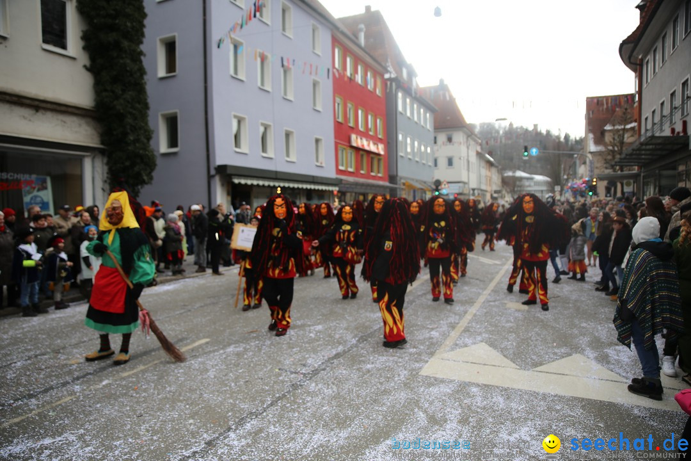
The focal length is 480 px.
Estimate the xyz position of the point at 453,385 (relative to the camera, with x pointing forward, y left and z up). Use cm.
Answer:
(464, -105, -150)

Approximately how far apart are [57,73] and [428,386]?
13.5 metres

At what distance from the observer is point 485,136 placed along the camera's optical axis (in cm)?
3938

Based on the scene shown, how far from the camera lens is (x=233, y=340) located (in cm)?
633

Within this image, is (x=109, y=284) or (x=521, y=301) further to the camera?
(x=521, y=301)

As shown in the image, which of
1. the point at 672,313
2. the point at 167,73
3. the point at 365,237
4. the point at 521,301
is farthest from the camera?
the point at 167,73

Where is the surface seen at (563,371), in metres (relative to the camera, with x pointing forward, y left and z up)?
(5.00, -2.28, -1.47)

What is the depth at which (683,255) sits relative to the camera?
13.8ft

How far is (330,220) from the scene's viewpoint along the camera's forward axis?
1141 centimetres

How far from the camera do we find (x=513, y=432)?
12.0ft

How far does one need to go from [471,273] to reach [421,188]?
3121 cm

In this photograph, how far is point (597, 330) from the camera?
21.8 ft

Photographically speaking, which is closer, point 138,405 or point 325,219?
point 138,405

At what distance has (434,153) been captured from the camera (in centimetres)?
5525

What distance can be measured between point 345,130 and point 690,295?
28.7 meters

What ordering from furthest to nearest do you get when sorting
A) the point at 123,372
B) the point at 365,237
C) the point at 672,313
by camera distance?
the point at 365,237
the point at 123,372
the point at 672,313

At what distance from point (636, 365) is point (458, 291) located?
488 centimetres

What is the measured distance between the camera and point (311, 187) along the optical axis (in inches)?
1031

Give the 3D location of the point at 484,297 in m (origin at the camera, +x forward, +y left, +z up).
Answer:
(9.23, -2.69, -1.29)

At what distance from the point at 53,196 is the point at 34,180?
2.47 ft

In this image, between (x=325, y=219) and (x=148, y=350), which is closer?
(x=148, y=350)

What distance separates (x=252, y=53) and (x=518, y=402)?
832 inches

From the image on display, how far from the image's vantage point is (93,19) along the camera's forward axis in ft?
45.7
